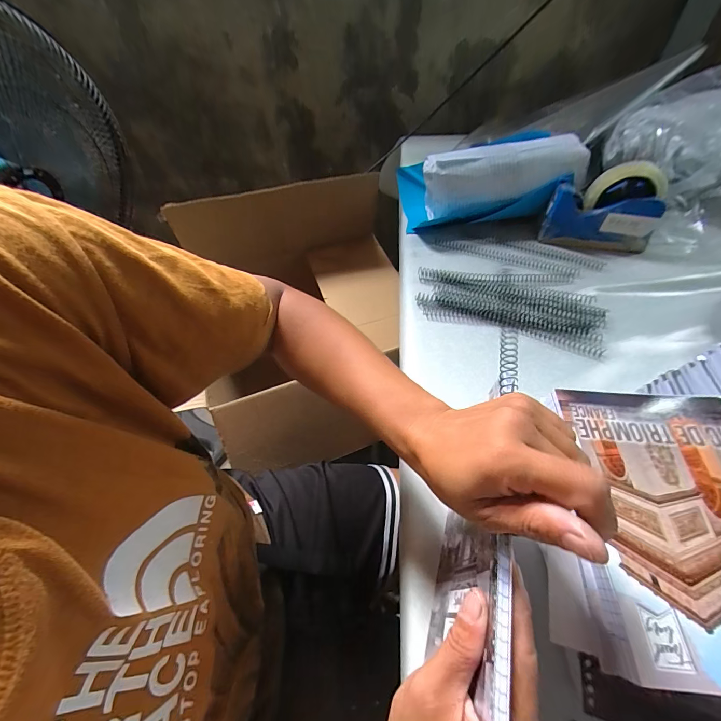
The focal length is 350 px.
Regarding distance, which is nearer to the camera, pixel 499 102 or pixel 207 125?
pixel 499 102

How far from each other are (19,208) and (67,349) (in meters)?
0.073

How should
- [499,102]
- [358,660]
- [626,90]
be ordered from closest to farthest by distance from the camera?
1. [358,660]
2. [626,90]
3. [499,102]

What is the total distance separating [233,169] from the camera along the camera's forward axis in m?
1.108

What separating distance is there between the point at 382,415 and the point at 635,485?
19.8 centimetres

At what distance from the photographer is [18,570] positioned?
0.447 ft

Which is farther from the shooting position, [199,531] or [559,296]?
[559,296]

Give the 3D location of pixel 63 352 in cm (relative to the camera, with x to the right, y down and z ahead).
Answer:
(-14.6, -0.4, 17.1)

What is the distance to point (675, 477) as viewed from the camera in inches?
10.35

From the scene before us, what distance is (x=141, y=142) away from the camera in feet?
3.301

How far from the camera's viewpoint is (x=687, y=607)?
216mm

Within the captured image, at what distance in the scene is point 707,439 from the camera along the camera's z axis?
0.915 feet

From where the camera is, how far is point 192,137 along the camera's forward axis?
3.389ft

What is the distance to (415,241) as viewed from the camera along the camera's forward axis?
0.608 meters

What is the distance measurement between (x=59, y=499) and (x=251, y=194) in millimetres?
582

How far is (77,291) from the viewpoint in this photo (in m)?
0.178

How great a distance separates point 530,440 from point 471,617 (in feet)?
0.339

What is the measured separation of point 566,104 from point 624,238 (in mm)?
271

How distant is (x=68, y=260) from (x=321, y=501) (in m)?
0.404

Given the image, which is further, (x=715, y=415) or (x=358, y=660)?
(x=358, y=660)

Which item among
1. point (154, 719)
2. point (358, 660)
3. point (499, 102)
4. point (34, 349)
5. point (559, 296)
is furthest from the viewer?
point (499, 102)

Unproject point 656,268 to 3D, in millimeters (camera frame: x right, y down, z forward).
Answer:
(454, -141, 534)

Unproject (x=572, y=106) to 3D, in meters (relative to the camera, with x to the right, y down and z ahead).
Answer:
(0.365, -0.438, 0.599)
